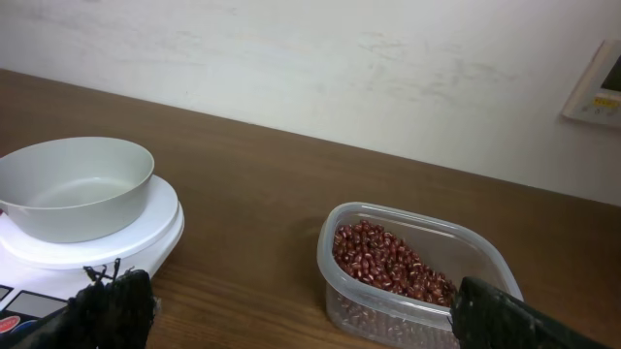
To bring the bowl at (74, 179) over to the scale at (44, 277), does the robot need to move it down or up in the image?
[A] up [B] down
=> [B] down
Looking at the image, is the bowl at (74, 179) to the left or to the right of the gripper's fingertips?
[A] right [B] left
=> [B] left
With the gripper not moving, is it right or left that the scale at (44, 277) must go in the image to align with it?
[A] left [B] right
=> [B] right
